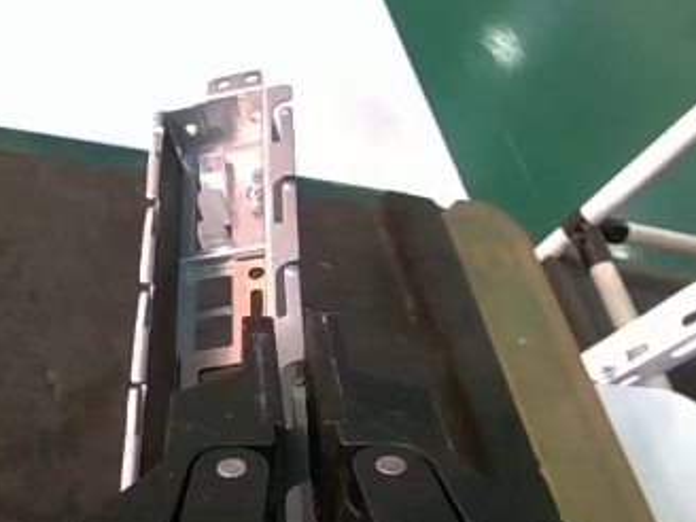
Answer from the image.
Q: In this picture, how far from the camera is the brass strip at (537, 397)? In cm, please. Reply in plain English.
A: The range from the camera to the brass strip at (537, 397) is 32.0 centimetres.
Q: Work out how far pixel (641, 266) is from the camera's viewpoint. In cm, please. Reply in plain English.
A: Seen from the camera, pixel (641, 266) lies at a depth of 129.4 centimetres.
Q: Please tell me whether pixel (11, 215) or pixel (414, 276) is farther from the camera. Reply in plain English.
A: For pixel (11, 215) versus pixel (414, 276), the deeper object is pixel (414, 276).
Q: Report the depth value at pixel (514, 366). In cm, please. Reply in plain English.
A: The distance from the camera to pixel (514, 366) comes out to 32.5 centimetres.
Q: Distance of pixel (378, 461) from the lens? In cm, please. Reply in plain English.
A: In this image, the depth of pixel (378, 461) is roughly 12.1 centimetres.
Q: Find the distance between pixel (656, 493) and the camera. In cm, please. Reply in plain English.
A: The depth of pixel (656, 493) is 40.4 centimetres.
